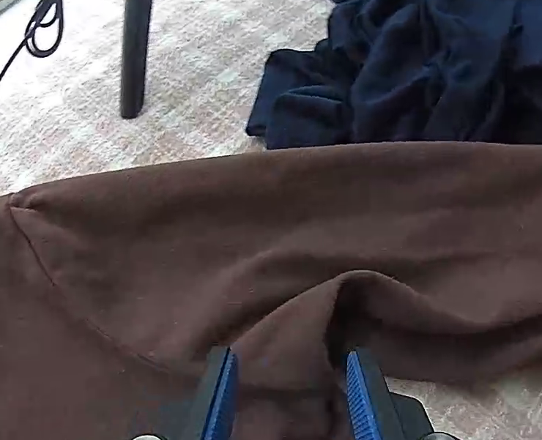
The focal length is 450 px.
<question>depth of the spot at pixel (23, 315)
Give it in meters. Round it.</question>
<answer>Close to 0.20 meters.</answer>
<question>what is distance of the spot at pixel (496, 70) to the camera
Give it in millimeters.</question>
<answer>Maybe 206 millimeters.</answer>
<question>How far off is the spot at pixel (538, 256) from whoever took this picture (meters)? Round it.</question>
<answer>I'd estimate 0.17 meters.</answer>
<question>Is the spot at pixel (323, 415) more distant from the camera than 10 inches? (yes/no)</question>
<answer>No.</answer>
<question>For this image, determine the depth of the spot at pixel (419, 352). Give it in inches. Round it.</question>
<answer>Its depth is about 8 inches.</answer>
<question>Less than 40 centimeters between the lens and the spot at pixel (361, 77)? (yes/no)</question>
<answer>Yes.</answer>
